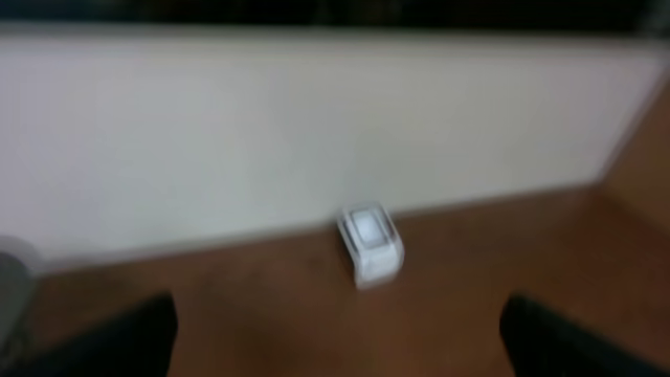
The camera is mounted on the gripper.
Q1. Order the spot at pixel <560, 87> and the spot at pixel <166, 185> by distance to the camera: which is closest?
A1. The spot at pixel <166, 185> is closer to the camera.

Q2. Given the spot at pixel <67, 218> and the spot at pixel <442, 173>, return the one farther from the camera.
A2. That's the spot at pixel <442, 173>.

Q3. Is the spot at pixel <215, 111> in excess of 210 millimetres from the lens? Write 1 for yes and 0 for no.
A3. 1

